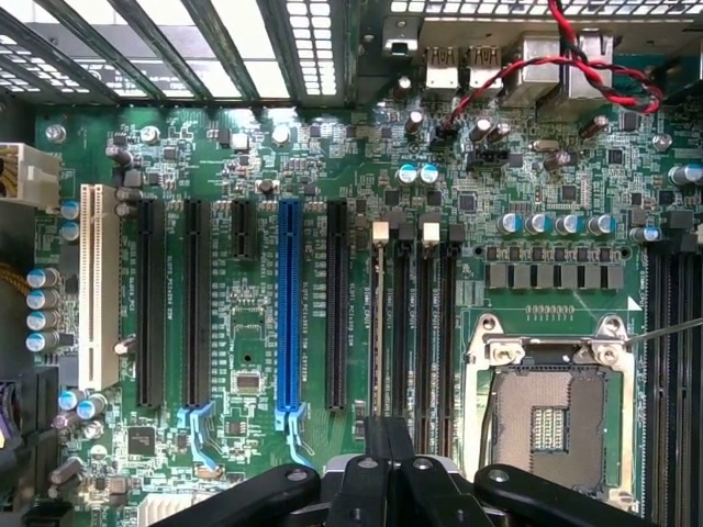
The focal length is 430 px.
If I'm looking through this camera, how far away is point (587, 69) (inches)? Roughly is fine. Just the number. Answer: 4
If I'm looking through this camera, how far away is the ram at pixel (378, 328) (inches)? Roughly is fine. Just the number. Answer: 8
If I'm looking through this camera, how far away is point (156, 139) (inches)? Roughly is fine. Just the number. Answer: 8
If I'm looking through this camera, how far away is the CPU socket at pixel (545, 412) (inches)? Roughly is fine. Just the number. Answer: 8
If I'm looking through this camera, how far away is point (500, 143) (inches)? Roughly is fine. Just the number. Answer: 8
If I'm looking through this camera, how far away is point (309, 456) (inches)? Roughly is fine. Just the number. Answer: 8
Can you tell how far point (487, 124) is from the camera (inches)? Roughly is fine. Just the number. Answer: 7
